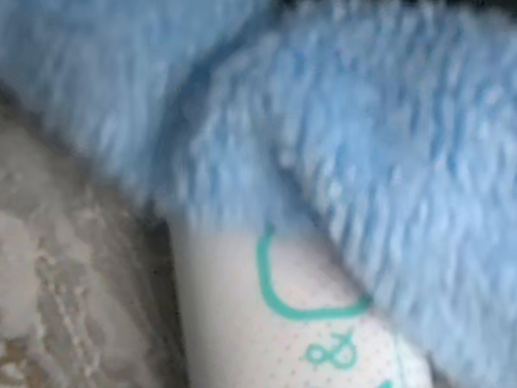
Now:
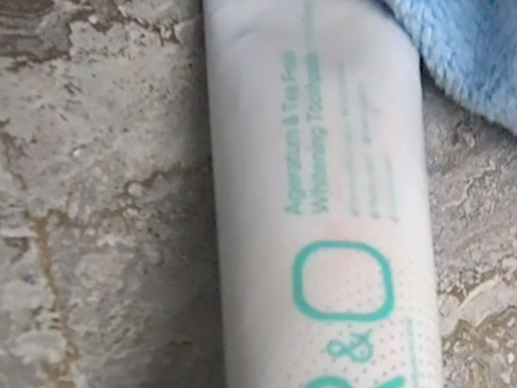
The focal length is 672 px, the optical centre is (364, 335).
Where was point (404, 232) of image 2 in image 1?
moved
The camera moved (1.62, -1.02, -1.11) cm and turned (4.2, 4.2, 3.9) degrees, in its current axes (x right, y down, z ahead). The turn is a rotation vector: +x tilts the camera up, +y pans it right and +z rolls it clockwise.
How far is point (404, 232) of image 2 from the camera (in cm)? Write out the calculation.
Same point in image 1: it moved, so can't triangulate
Depth ≈ 11.0 cm
